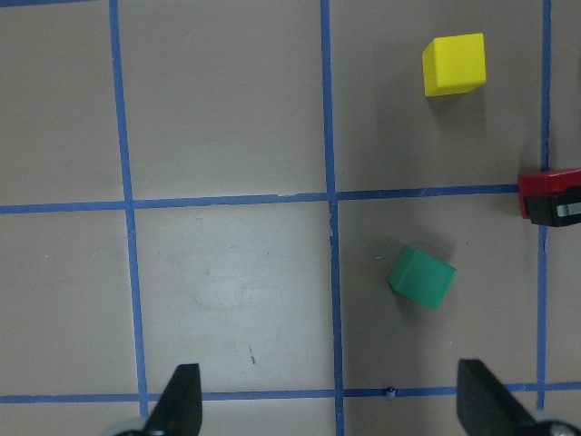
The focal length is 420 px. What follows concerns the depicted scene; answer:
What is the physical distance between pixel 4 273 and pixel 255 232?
31.1cm

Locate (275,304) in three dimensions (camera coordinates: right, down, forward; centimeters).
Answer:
(-2.1, 10.2, 50.3)

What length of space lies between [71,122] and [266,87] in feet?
0.761

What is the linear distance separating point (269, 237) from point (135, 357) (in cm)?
22.2

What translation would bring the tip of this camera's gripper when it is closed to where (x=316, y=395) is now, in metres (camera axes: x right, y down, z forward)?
(0.016, 0.156, 0.350)

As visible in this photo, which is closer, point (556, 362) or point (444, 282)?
point (444, 282)

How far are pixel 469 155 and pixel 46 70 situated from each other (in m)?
0.497

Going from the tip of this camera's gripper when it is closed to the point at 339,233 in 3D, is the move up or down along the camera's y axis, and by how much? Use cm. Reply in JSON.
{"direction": "up", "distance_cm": 4.1}

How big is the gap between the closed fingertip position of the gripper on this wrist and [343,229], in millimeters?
338

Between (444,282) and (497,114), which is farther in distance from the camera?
(497,114)

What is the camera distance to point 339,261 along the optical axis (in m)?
0.496

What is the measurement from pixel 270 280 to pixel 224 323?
0.077 meters

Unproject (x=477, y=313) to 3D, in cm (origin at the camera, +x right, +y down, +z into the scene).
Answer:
(21.8, 11.1, 49.6)

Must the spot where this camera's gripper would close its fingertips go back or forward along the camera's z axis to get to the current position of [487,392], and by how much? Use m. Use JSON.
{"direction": "back", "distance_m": 0.038}

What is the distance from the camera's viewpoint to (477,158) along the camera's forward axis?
480 millimetres

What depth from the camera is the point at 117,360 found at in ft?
1.693

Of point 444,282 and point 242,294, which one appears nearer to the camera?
point 444,282

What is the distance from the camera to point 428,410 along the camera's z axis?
0.508 m

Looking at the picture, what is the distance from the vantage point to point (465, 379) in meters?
0.138

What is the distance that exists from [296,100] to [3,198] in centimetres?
36.8

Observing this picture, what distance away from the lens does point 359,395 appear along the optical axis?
20.05 inches

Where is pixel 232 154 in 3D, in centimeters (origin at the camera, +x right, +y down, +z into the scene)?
(-7.0, -7.5, 48.9)

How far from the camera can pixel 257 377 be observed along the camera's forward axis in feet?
1.680

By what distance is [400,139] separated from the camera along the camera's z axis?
1.577 feet

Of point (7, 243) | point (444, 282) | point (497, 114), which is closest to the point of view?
point (444, 282)

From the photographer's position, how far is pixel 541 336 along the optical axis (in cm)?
49.5

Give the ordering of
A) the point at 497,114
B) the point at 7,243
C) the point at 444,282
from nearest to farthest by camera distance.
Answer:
the point at 444,282, the point at 497,114, the point at 7,243
